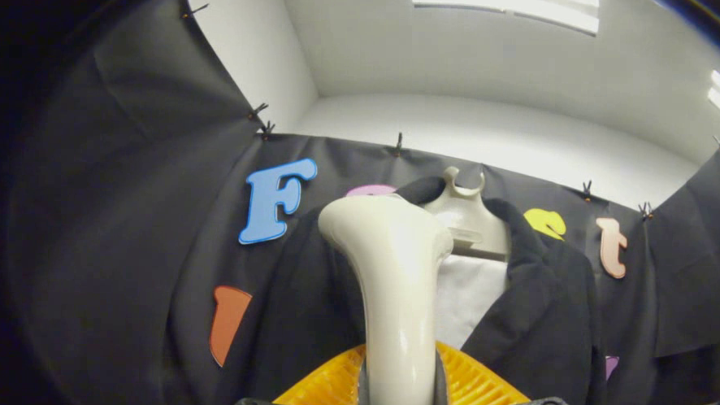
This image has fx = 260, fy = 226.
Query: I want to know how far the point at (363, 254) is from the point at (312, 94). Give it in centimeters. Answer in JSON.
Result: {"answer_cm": 220.9}
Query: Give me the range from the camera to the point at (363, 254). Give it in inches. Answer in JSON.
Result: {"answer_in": 5.2}
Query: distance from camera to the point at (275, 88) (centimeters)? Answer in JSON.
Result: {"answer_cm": 156.4}
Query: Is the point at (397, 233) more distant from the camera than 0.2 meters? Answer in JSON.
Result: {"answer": false}
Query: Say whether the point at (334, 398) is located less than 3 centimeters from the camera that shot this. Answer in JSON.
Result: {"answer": false}
